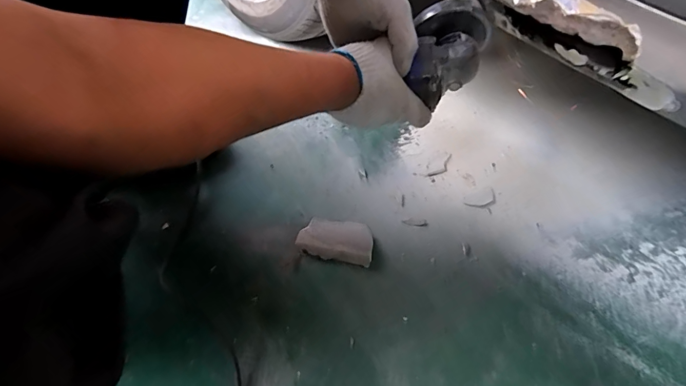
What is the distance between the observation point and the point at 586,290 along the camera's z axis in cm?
50.9

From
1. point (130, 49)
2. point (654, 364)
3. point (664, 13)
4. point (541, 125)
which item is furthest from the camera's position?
point (541, 125)

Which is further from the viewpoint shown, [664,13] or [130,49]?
[664,13]

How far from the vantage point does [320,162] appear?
2.106 ft

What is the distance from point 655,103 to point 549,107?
432 millimetres

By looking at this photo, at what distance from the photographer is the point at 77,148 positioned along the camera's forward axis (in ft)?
0.637

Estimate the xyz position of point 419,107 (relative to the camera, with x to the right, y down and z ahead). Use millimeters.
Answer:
(91, -101, 465)

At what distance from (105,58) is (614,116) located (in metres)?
0.855

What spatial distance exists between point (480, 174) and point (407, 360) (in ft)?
1.079

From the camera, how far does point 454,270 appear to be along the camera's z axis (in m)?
0.521

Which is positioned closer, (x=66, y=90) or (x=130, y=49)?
(x=66, y=90)

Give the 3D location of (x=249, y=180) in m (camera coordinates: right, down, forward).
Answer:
(-0.146, -0.019, 0.609)

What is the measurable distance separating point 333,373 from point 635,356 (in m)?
0.352

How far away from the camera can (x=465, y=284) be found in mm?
507

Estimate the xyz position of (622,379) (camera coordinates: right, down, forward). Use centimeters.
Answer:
(31.4, 21.0, 44.1)

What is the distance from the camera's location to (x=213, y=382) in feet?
1.369

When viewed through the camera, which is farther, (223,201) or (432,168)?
(432,168)

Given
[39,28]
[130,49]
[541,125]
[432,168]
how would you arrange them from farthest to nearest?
1. [541,125]
2. [432,168]
3. [130,49]
4. [39,28]

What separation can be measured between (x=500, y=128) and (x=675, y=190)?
0.286m

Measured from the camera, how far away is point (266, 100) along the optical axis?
0.303 meters

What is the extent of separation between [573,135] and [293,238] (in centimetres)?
55.5

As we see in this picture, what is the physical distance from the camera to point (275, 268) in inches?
20.12

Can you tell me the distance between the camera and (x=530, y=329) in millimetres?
474
